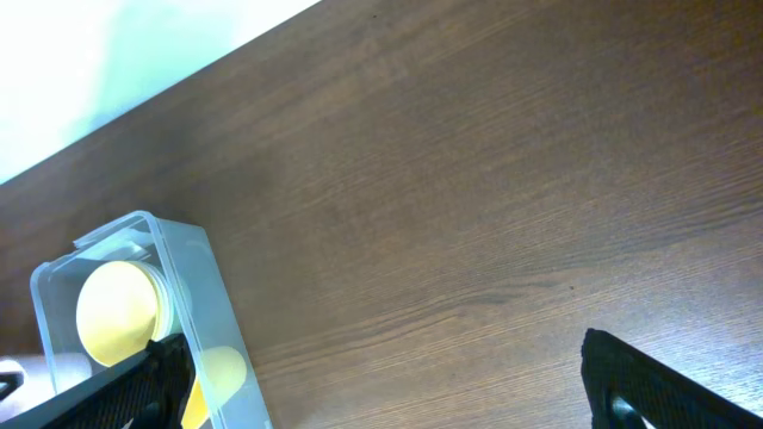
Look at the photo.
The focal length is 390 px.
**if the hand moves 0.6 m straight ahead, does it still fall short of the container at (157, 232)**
No

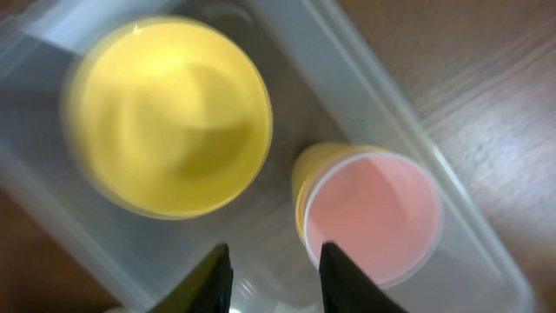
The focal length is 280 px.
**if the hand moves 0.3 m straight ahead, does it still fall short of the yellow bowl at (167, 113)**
No

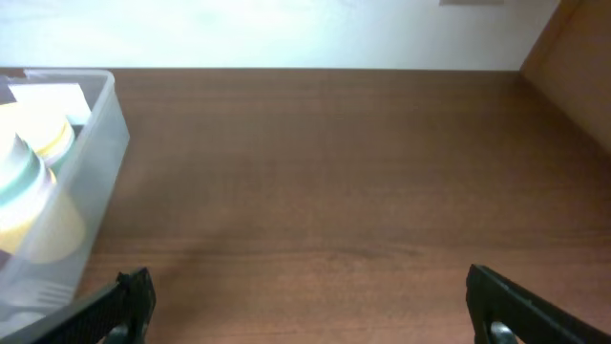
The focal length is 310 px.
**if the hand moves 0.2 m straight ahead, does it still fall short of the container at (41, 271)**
No

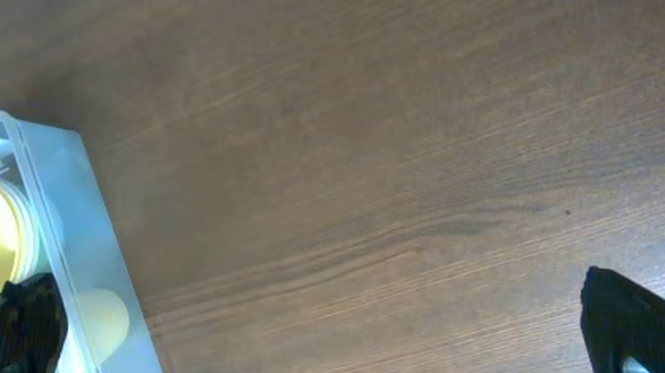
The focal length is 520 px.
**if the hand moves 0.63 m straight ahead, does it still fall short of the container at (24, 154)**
No

